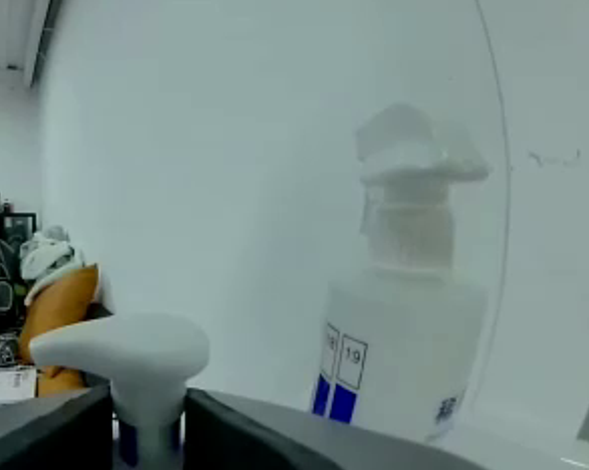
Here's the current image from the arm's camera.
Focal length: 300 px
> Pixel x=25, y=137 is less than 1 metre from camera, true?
no
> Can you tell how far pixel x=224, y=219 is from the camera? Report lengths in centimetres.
46.8
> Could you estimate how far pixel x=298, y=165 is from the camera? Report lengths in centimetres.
37.5
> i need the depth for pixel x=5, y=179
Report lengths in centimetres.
239.3
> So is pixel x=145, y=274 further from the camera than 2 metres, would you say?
no
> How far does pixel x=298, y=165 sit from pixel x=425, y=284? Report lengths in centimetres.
28.4
